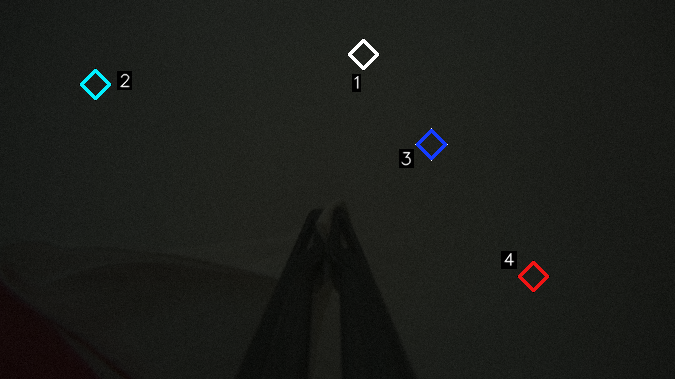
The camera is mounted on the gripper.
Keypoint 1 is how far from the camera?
About 35.2 cm.
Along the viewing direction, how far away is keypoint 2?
Roughly 39.2 cm.
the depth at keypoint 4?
About 31.6 cm from the camera.
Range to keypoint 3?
33.8 cm from the camera.
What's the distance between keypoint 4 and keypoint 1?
Looks like 36.5 cm.
